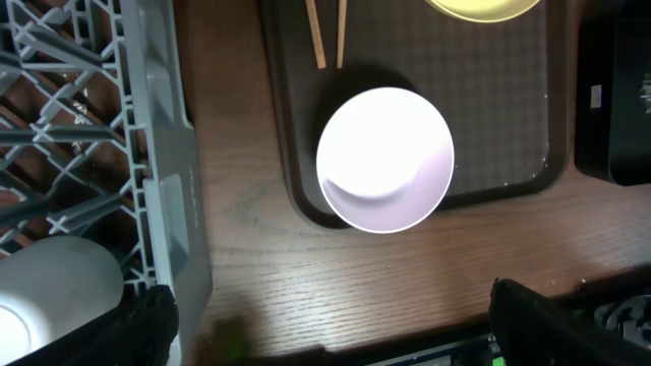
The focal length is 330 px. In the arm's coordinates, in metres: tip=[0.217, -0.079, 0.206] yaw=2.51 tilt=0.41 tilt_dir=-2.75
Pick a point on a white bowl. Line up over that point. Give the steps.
White bowl: pixel (385, 161)
Where the gripper would land: (275, 194)
Offset right in the picture: about 0.102 m
Offset up in the picture: about 0.031 m
Picture right, in the arm's axes = (cos(yaw), sin(yaw)) = (cos(2.51), sin(2.51)) = (-0.807, 0.590)
Picture up, in the arm's axes = (-sin(yaw), cos(yaw)) = (-0.590, -0.807)
Move = offset right * picture right + offset up * picture up = 0.102 * (-0.807, 0.590) + 0.031 * (-0.590, -0.807) = (-0.101, 0.035) m
New position = tip + move = (0.217, -0.079) + (-0.101, 0.035) = (0.116, -0.044) m
Length of the move = sqrt((-0.101)^2 + 0.035^2) = 0.107 m
Lined up before moving (within 0.02 m)? 0.107 >= 0.02, so no
